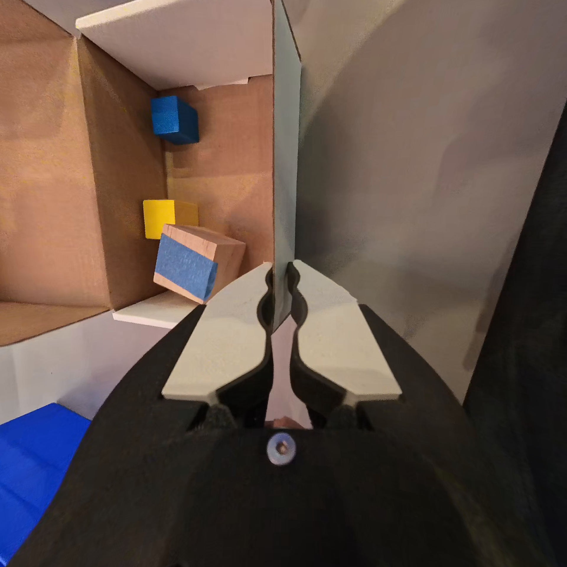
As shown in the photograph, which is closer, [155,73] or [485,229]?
[485,229]

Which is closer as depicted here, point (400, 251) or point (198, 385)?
point (198, 385)

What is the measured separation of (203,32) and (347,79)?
3.06 inches

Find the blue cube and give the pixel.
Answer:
(173, 119)

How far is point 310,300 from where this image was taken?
0.10 m

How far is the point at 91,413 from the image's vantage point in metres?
0.27

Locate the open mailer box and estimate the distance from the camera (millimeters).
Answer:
(122, 190), 148 millimeters

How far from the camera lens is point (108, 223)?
142 millimetres

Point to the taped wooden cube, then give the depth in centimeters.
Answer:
[196, 264], 13.8 centimeters

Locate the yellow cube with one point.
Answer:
[159, 218]

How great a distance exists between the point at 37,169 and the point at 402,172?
20.7 centimetres

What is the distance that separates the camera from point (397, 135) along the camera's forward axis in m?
0.13

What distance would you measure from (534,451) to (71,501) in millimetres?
200

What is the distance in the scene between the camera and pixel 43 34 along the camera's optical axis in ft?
0.39

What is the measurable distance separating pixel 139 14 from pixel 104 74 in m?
0.04

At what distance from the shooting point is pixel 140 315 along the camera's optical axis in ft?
0.47

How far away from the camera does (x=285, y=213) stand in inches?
4.94

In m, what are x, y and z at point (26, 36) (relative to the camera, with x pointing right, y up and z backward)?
(-0.129, 0.124, -0.119)

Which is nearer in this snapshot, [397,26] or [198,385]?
[198,385]

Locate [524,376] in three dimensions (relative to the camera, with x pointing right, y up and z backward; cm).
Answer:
(12.8, -4.9, -12.6)

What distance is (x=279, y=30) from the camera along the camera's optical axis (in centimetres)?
9.6
